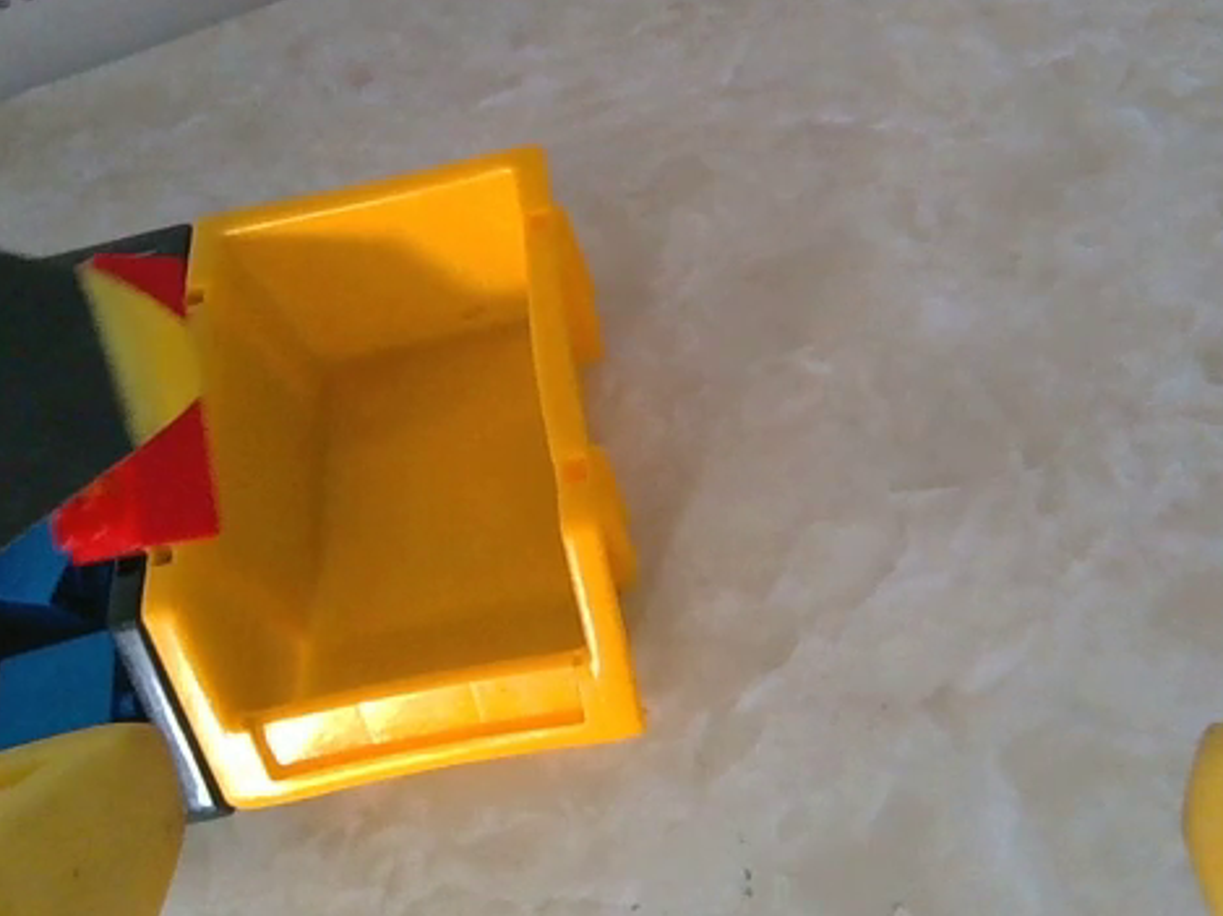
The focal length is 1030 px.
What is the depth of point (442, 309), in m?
0.38
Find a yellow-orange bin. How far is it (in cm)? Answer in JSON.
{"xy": [397, 606], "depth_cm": 33.8}
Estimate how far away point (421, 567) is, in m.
0.34
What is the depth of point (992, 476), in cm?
33.5
